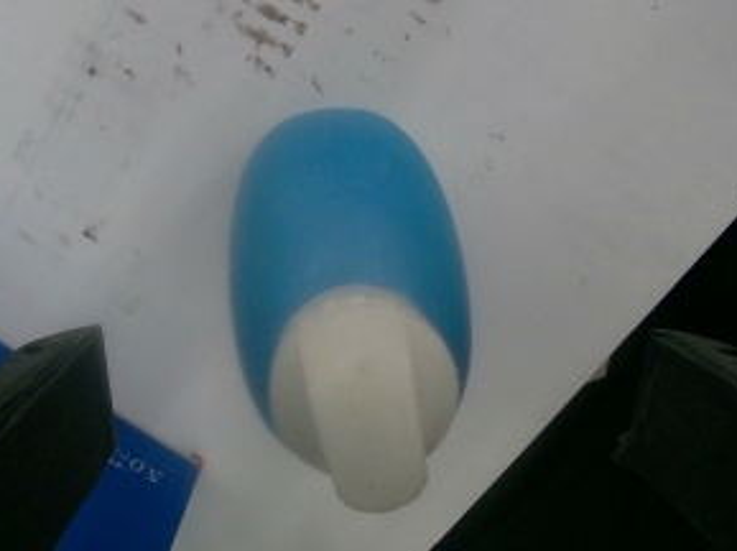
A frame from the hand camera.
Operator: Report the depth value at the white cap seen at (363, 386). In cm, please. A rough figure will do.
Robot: Looks like 9 cm.
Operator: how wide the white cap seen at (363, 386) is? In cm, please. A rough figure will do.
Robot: 3 cm, roughly.
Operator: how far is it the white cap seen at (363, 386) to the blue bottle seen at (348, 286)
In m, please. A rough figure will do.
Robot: Close to 0.02 m.
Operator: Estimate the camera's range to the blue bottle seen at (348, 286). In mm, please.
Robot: That's 103 mm.
